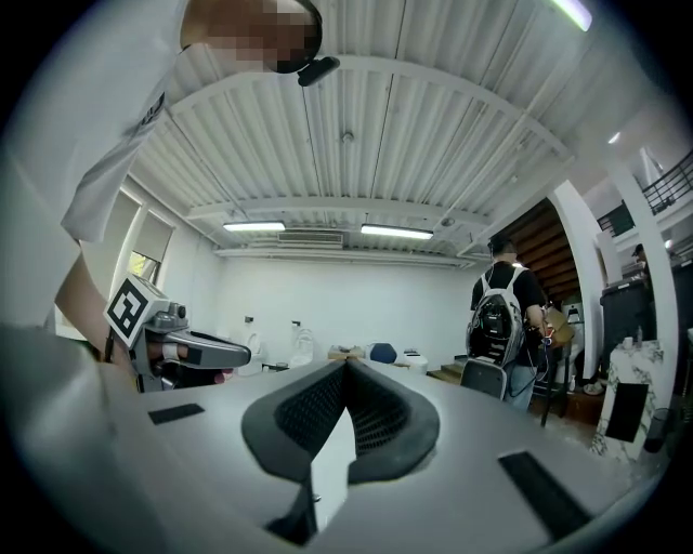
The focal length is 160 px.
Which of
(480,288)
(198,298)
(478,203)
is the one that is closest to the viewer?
(480,288)

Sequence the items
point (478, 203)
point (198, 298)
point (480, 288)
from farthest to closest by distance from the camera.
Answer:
point (198, 298) > point (478, 203) > point (480, 288)

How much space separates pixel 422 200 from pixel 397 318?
2.397m

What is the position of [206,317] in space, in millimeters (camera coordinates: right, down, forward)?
(-3205, 903, 3006)

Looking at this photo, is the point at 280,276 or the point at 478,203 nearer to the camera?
the point at 478,203

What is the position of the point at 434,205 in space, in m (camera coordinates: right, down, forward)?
(1.343, -1.122, 2.230)

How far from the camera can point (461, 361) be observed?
3028 millimetres

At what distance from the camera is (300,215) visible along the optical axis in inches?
106.47

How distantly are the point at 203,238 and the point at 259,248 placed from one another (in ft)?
4.547

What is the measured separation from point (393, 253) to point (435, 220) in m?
1.077

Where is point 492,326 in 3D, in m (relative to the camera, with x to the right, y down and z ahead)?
(0.858, 0.287, 0.766)

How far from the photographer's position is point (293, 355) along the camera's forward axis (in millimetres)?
3112

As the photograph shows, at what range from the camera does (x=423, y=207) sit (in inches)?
88.33

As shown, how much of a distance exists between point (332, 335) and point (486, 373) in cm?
291.8

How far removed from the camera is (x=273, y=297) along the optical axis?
3.473 metres

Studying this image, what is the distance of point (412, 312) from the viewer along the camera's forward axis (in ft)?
11.429

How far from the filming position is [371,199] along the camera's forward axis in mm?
2246

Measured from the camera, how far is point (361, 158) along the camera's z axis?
161.7 centimetres

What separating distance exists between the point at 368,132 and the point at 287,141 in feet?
2.776

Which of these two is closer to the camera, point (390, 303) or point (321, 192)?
point (321, 192)

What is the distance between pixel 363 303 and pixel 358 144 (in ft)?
9.350

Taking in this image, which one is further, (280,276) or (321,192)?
(280,276)

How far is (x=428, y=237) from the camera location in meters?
2.484
